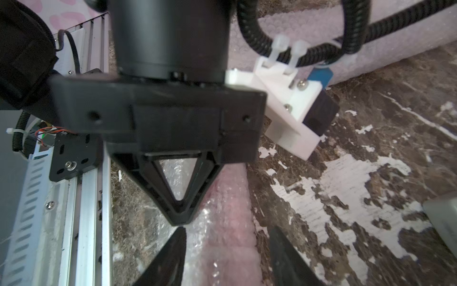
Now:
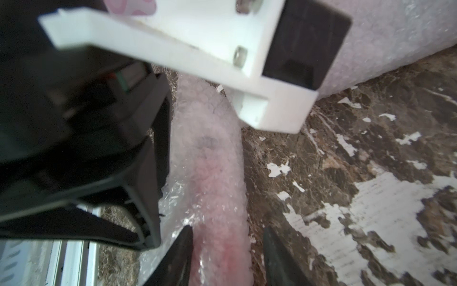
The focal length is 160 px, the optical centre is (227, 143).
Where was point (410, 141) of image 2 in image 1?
[365, 131]
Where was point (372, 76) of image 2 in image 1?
[340, 80]
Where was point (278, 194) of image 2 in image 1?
[266, 171]
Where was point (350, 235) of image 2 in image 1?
[319, 199]
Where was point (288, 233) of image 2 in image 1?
[273, 199]
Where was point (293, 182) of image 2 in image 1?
[279, 162]
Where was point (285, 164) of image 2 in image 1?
[273, 148]
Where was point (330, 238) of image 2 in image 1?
[304, 202]
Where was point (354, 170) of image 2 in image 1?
[324, 152]
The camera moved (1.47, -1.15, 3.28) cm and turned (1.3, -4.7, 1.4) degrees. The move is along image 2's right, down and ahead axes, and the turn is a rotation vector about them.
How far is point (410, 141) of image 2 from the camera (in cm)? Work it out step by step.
In image 1: (365, 131)
Lens distortion: small
Without the rotation = (365, 131) rotated by (-1.3, 4.7, -1.4) degrees = (389, 130)
Disparity in x = 389 - 410 = -21 px
Pixels from centre = 389 - 227 = 162 px
Depth = (focal length * move right - pixels from centre * move ahead) / disparity = (160 * 1.47 - 162 * 3.28) / (-21) = (235.2 - 531.36) / (-21) = -296.16 / (-21) = 14.1 cm
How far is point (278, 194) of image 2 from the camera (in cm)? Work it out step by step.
In image 1: (266, 171)
Lens distortion: small
Without the rotation = (266, 171) rotated by (-1.3, 4.7, -1.4) degrees = (281, 174)
Disparity in y = 174 - 194 = -20 px
Pixels from centre = 174 - 143 = 31 px
Depth = (focal length * move down - pixels from centre * move ahead) / disparity = (160 * (-1.15) - 31 * 3.28) / (-20) = (-184 - 101.68) / (-20) = -285.68 / (-20) = 14.3 cm
